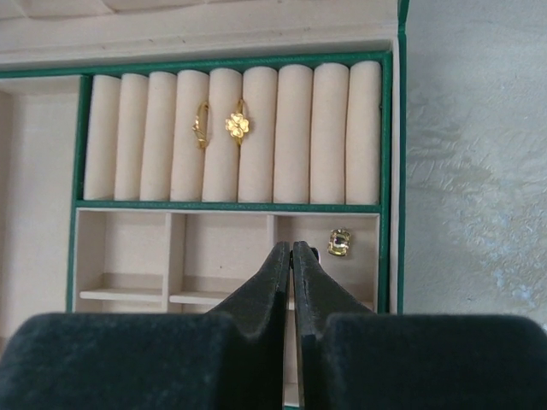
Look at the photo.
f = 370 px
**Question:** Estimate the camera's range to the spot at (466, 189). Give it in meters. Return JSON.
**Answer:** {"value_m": 0.197}

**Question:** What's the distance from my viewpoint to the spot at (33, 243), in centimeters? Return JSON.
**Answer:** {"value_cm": 20.9}

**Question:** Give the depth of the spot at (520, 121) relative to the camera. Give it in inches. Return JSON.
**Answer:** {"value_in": 7.6}

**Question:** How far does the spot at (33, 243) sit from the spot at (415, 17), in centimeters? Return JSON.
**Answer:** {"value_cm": 24.9}

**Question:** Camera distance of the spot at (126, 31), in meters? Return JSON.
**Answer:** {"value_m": 0.184}

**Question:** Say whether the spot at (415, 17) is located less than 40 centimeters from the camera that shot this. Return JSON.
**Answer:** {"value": true}

